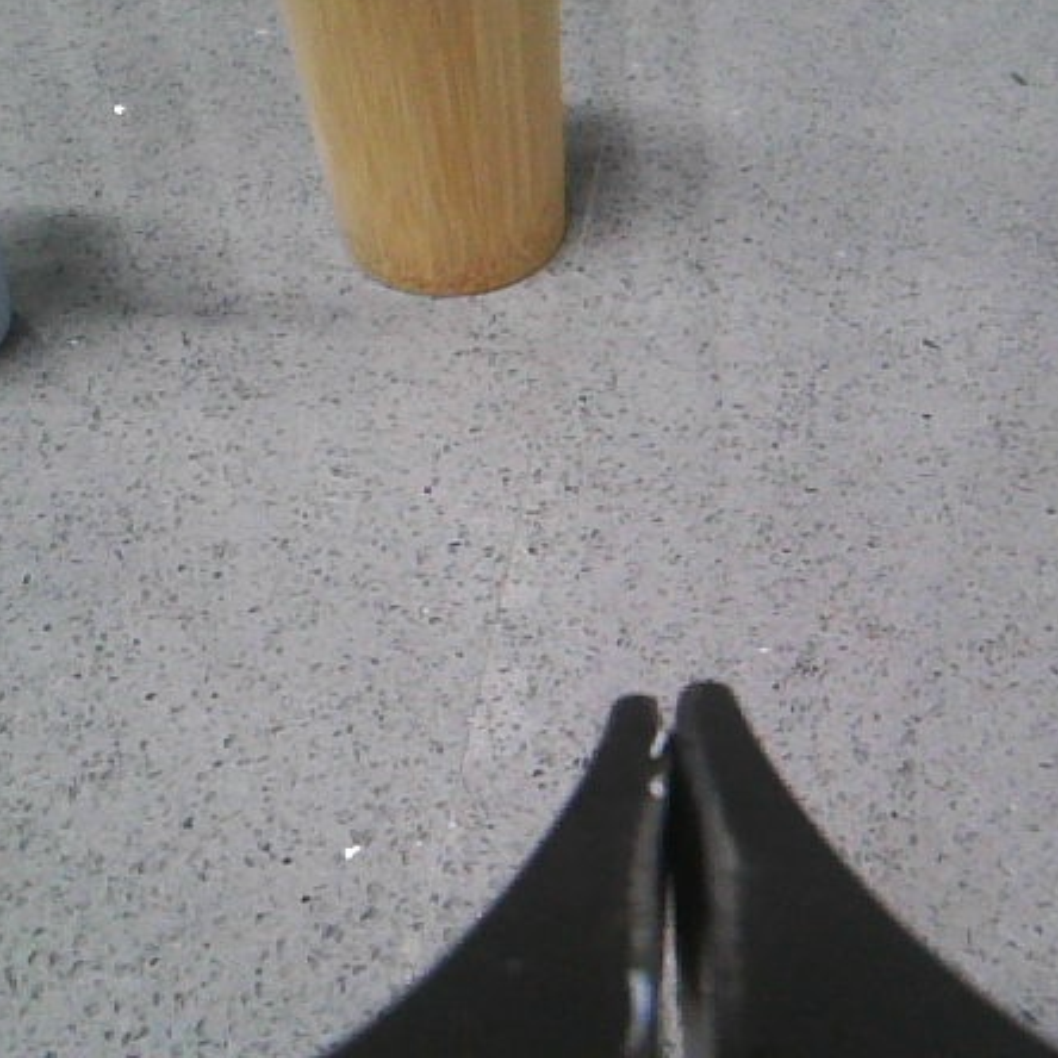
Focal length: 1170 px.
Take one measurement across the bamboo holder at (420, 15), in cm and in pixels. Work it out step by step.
True size ≈ 7.7 cm
Opposite edges: (309, 105), (562, 97)
Apparent size = sqrt((562 - 309)^2 + (105 - 97)^2) = 253 px
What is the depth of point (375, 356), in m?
0.377
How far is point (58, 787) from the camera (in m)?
0.278
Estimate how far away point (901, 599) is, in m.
0.320
